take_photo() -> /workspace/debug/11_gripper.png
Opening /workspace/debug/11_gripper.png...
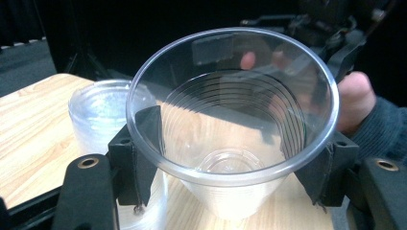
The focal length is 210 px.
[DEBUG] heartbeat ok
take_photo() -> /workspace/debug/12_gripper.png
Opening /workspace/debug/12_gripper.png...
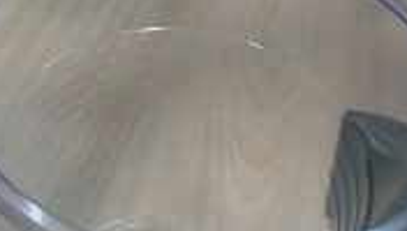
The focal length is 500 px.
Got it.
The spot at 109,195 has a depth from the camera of 15.6 centimetres.
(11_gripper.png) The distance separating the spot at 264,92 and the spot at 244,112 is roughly 2.2 centimetres.
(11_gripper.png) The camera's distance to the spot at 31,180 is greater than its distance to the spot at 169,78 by 16.8 centimetres.
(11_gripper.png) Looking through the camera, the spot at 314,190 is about 8.0 centimetres away.
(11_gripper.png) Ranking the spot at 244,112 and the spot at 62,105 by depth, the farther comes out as the spot at 62,105.
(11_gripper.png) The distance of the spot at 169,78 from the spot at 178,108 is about 2.3 centimetres.
